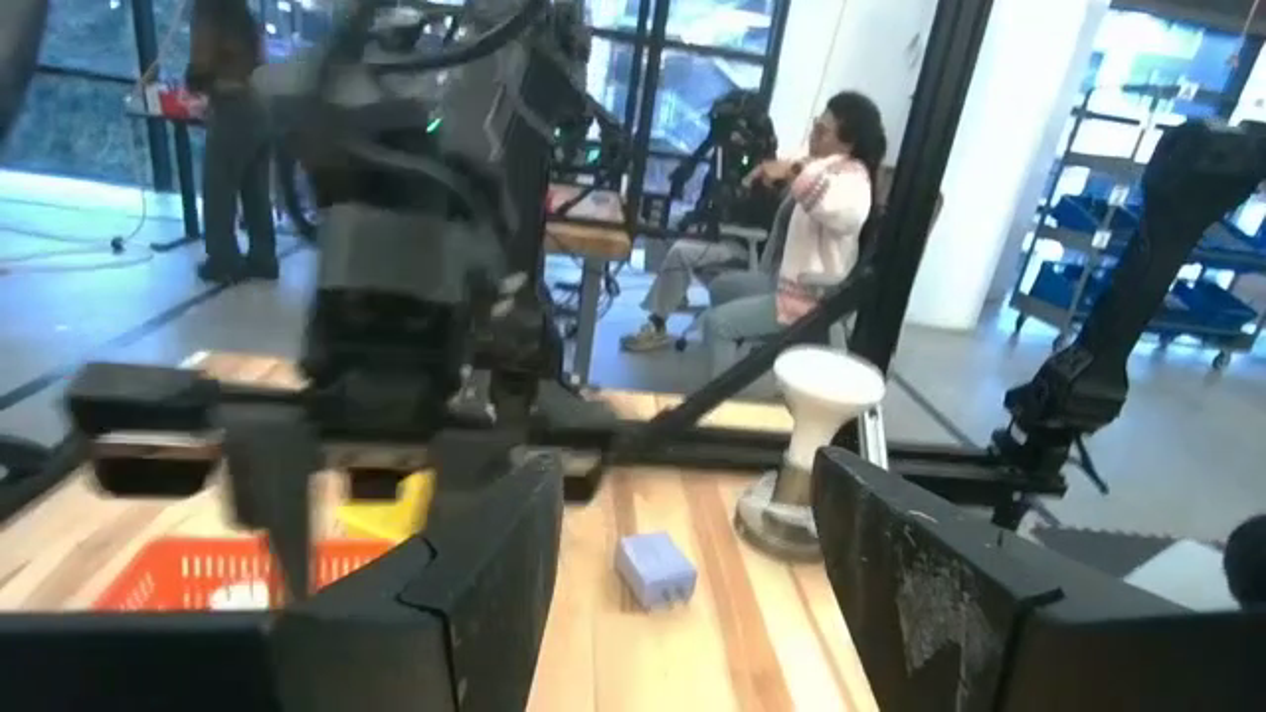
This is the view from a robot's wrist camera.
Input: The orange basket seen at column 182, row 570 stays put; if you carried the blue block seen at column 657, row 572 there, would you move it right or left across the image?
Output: left
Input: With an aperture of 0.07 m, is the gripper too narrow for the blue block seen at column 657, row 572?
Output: No.
